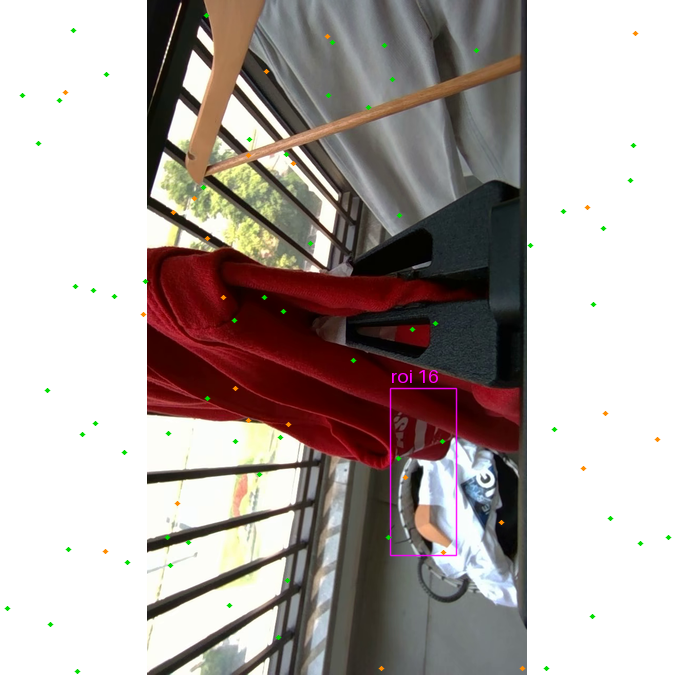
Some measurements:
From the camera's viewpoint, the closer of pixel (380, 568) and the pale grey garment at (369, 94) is the pale grey garment at (369, 94).
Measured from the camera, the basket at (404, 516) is 0.922 meters away.
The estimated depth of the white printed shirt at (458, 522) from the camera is 0.862 meters.
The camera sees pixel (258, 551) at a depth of 0.957 meters.
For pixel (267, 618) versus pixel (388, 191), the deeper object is pixel (267, 618).
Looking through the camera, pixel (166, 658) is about 0.718 meters away.
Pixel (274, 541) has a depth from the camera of 1.019 meters.
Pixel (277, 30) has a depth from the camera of 0.401 meters.
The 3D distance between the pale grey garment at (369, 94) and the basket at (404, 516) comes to 0.949 meters.
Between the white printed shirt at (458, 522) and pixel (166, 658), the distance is 0.711 meters.
